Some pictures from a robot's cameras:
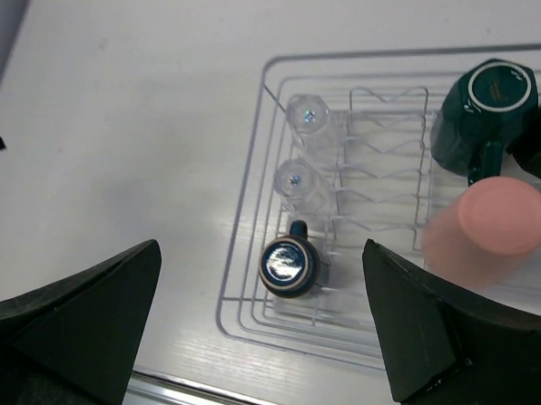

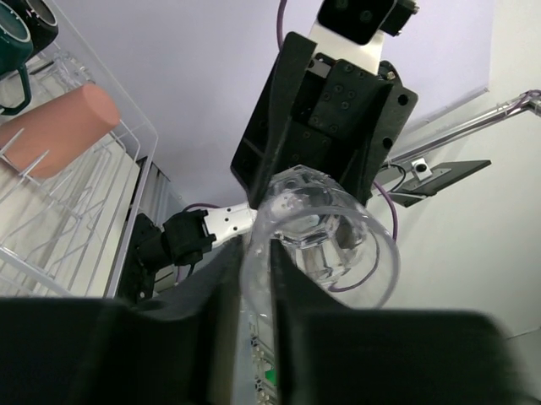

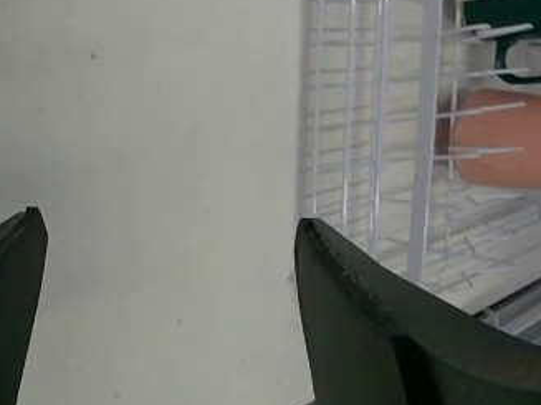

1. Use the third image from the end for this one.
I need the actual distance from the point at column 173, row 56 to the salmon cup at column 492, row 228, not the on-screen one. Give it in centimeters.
roughly 54.5 centimeters
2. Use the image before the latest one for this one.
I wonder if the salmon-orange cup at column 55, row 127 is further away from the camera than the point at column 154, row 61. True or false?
false
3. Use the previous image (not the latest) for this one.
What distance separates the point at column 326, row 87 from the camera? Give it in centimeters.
roughly 22.7 centimeters
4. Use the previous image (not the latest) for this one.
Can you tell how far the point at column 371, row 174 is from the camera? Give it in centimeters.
roughly 19.8 centimeters
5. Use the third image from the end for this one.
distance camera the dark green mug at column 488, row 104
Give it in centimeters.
roughly 29.7 centimeters
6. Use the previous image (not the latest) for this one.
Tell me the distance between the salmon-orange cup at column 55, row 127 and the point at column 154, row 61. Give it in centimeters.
roughly 32.7 centimeters
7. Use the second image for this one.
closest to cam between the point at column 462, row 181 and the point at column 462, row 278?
the point at column 462, row 181
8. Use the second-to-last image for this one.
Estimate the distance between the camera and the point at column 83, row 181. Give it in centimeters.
roughly 55.9 centimeters
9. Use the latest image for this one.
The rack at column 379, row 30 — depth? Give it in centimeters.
roughly 50.3 centimeters
